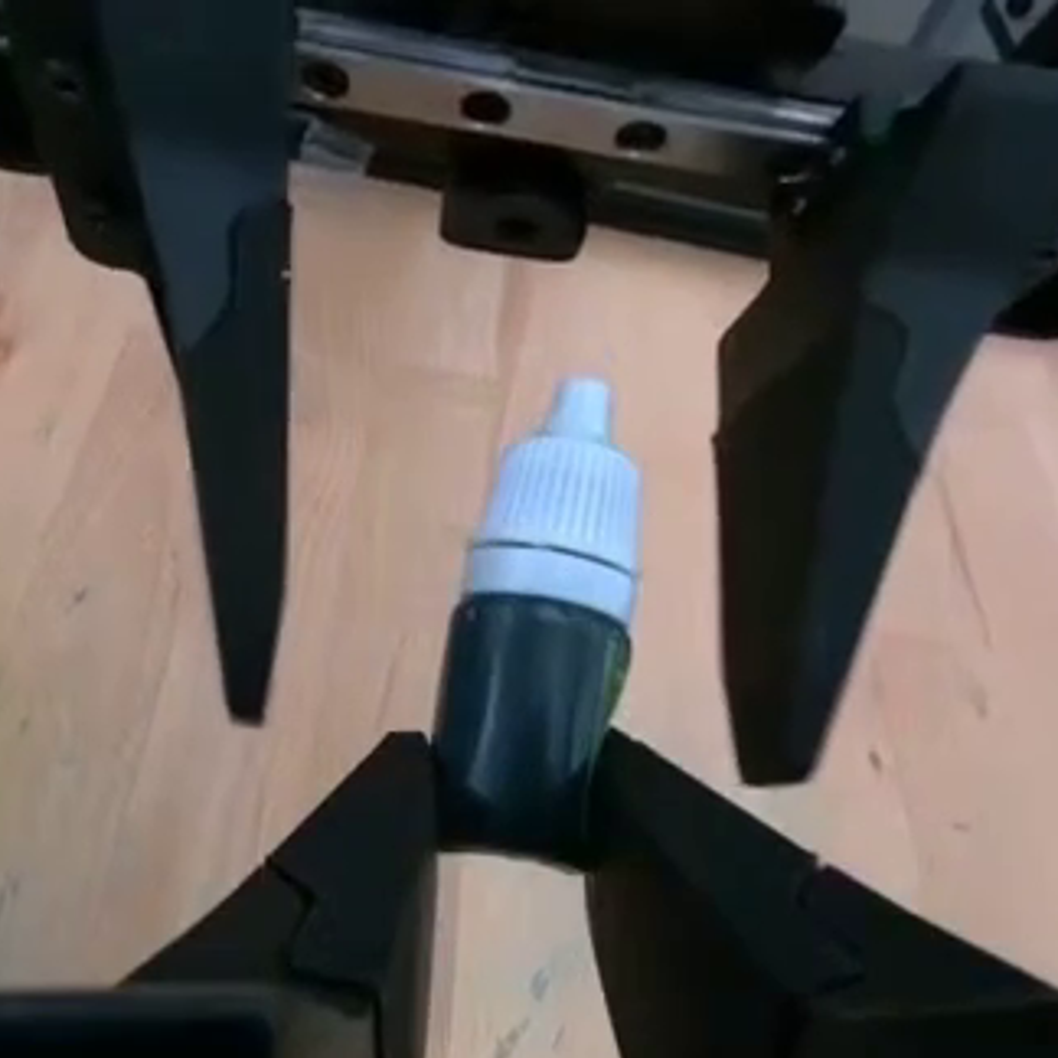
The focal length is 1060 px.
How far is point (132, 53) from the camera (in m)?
0.10
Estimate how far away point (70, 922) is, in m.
0.27
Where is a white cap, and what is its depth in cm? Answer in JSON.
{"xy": [560, 537], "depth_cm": 9.9}
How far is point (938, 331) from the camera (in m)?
0.11
